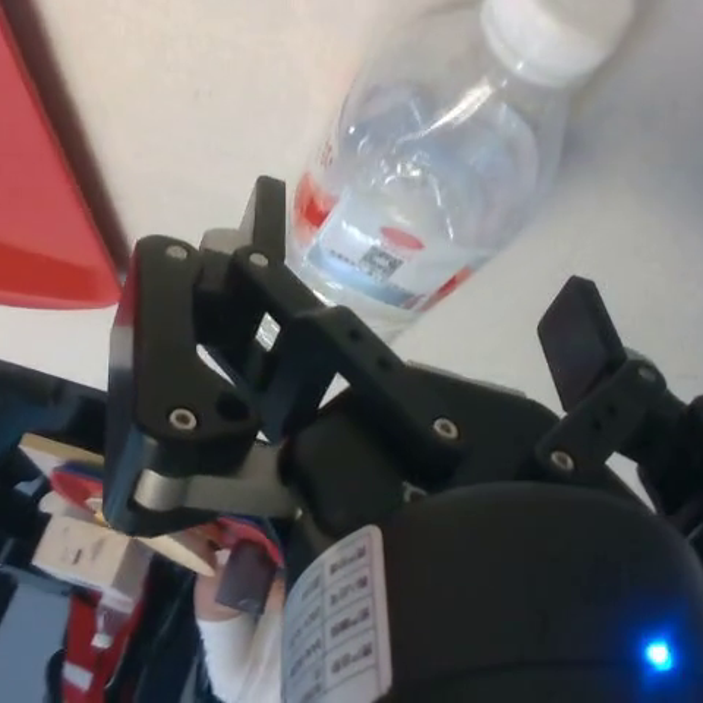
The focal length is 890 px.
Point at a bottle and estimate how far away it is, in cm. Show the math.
Pixel: (445, 163)
Endpoints: (353, 83), (546, 190)
Apparent size = sqrt((546 - 353)**2 + (190 - 83)**2) = 221 px
Physical size ~ 6.3 cm
Depth = focal length * physical size / apparent size = 890 * 6.3 / 221 = 25.4 cm
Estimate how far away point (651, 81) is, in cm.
25.8
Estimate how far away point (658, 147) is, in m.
0.281
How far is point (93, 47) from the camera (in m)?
0.325
